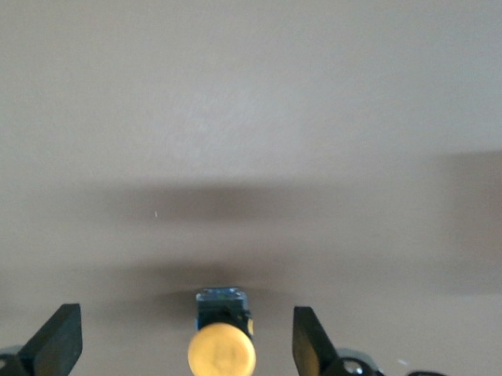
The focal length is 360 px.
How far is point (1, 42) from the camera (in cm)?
27.4
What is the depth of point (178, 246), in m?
0.284
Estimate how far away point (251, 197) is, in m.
0.280
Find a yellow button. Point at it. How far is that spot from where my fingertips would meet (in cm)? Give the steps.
Where the fingertips would meet: pixel (191, 315), depth ≈ 16.4 cm
Yellow button: pixel (222, 355), depth ≈ 20.8 cm
Forward = object depth - fingertip depth = 20.8 - 16.4 = 4.4 cm
Right of the fingertips ≈ 1.5 cm
Down from the fingertips ≈ 3.9 cm
Total distance = √(forward² + right² + down²) = √(4.4² + 1.5² + 3.9²) = 6.1 cm
